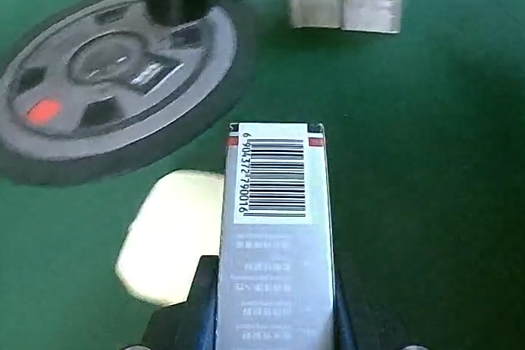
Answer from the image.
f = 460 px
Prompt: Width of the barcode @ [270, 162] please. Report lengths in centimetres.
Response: About 1.7 cm across.

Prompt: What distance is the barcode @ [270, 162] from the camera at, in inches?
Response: The barcode @ [270, 162] sits about 4.8 in away.

